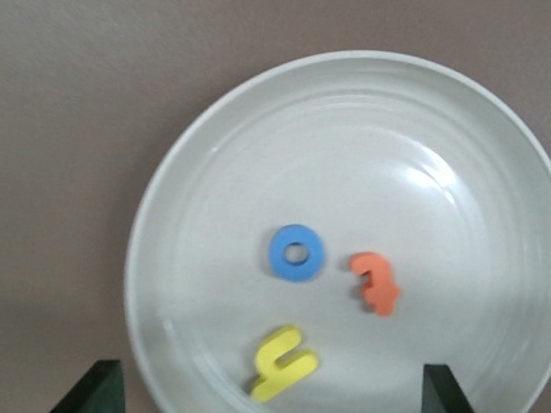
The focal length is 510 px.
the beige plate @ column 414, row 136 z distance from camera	0.23 m
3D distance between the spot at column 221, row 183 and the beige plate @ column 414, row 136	0.09 m
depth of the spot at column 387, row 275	0.24 m
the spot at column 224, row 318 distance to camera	0.24 m
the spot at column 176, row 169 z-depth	0.21 m
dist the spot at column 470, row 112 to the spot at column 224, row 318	0.15 m
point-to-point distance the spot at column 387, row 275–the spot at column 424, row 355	0.05 m
